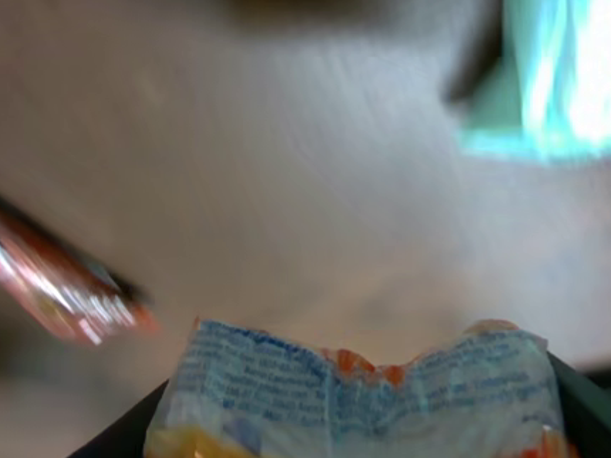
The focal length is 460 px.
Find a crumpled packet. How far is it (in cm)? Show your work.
Pixel: (360, 401)
Endpoints: (162, 399), (559, 399)
Size in pixels = 559 − 162 = 397 px
True size ≈ 6.1 cm
Depth = focal length × true size / size in pixels = 460 × 6.1 / 397 = 7.1 cm
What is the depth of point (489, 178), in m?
0.17
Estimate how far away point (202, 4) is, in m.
0.12
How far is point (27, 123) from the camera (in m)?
0.15
